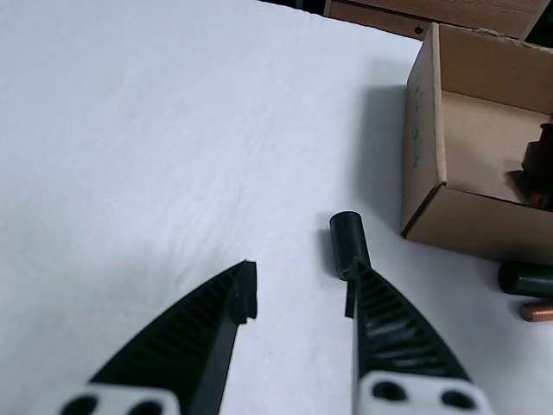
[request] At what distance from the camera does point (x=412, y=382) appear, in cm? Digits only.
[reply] 7.6
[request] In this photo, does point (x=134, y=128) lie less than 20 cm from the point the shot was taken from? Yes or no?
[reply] no
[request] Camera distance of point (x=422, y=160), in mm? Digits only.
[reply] 224
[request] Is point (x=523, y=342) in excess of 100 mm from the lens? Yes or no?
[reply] yes
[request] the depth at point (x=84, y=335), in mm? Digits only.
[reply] 179
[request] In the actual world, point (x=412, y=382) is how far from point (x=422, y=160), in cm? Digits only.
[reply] 17.0
